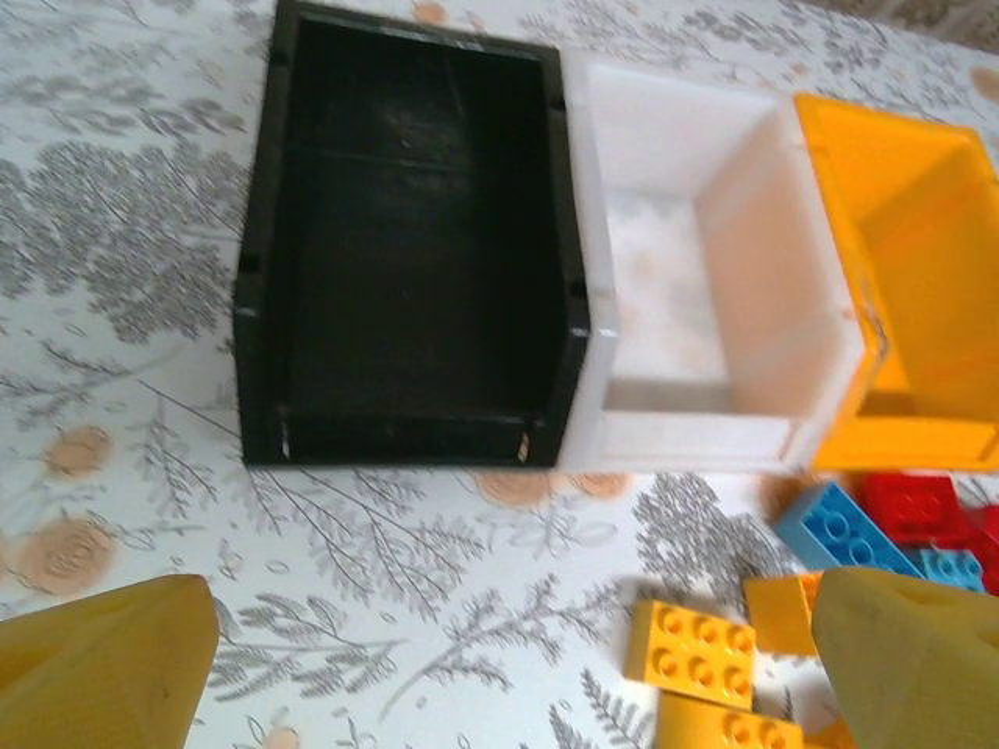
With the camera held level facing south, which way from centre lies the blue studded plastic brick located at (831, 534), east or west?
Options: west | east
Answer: west
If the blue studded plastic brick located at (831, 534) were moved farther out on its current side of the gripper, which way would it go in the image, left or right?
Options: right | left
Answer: right
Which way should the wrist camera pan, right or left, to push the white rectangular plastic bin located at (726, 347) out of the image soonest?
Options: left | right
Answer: left
